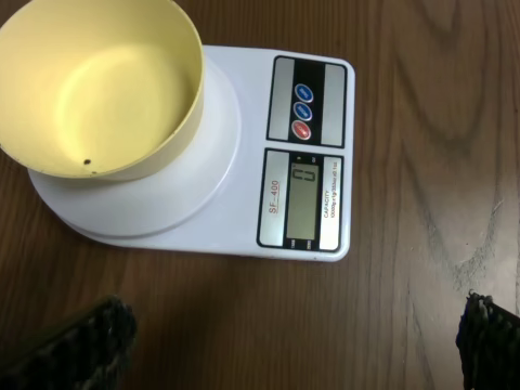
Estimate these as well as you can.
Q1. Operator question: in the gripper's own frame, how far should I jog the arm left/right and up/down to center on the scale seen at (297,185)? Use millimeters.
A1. 1 mm left and 28 mm down.

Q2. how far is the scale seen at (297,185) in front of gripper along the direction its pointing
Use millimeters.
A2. Approx. 149 mm.

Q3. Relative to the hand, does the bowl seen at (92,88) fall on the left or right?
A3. Left.

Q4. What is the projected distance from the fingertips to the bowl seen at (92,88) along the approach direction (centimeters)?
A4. Approx. 16 cm.

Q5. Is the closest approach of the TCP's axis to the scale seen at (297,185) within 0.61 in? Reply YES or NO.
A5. NO.

